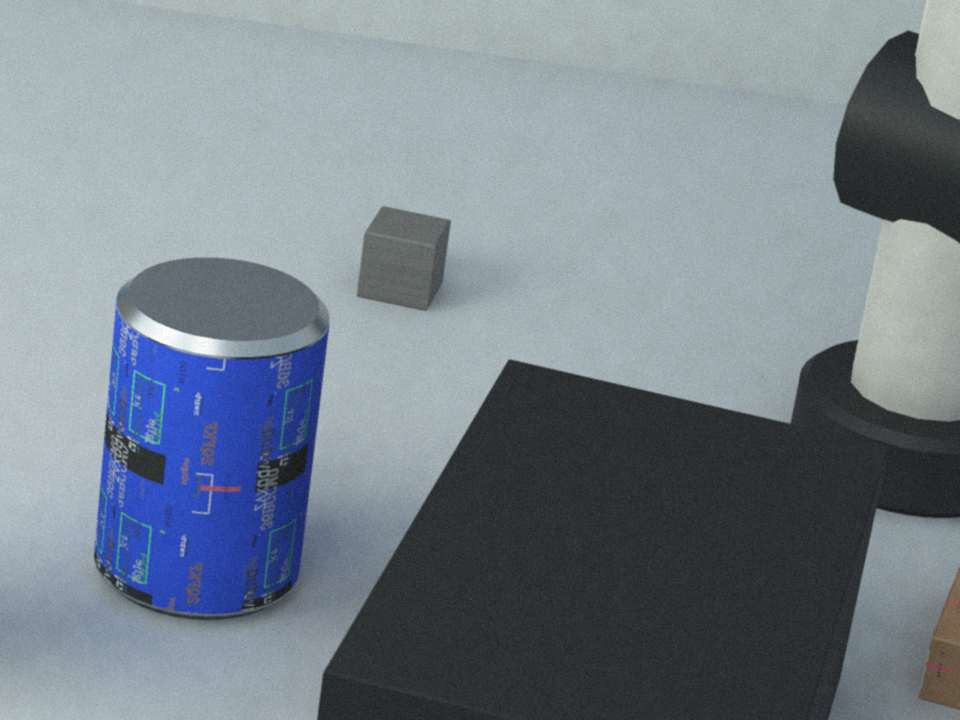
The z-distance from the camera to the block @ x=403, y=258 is 133.0 centimetres.
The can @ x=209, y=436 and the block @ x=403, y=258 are 29.4 centimetres apart.
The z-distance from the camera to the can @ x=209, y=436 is 105.1 centimetres.
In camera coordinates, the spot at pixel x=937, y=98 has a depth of 117.7 centimetres.
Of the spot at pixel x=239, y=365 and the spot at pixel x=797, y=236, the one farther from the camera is the spot at pixel x=797, y=236.
